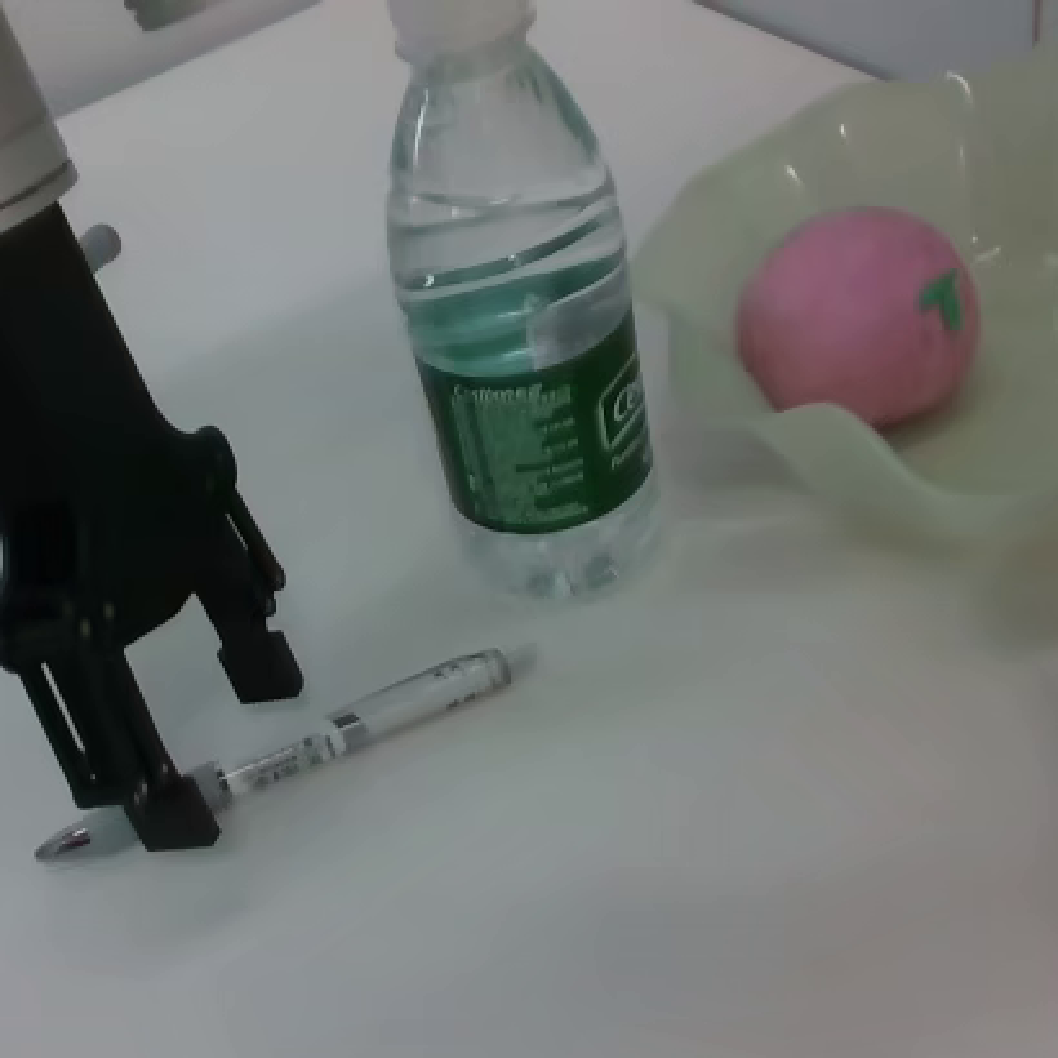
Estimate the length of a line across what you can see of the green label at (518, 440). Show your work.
True size: about 5.6 cm
Edges: (444, 459), (645, 410)
Apparent size = sqrt((645 - 444)^2 + (459 - 410)^2) = 207 px
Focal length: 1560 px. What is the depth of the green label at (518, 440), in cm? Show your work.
Depth = focal length * true size / apparent size = 1560 * 5.6 / 207 = 42.2 cm
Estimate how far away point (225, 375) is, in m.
0.599
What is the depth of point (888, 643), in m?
0.413
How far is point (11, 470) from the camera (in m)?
0.356
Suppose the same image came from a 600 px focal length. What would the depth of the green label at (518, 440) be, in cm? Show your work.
Depth = focal length * true size / apparent size = 600 * 5.6 / 207 = 16.2 cm
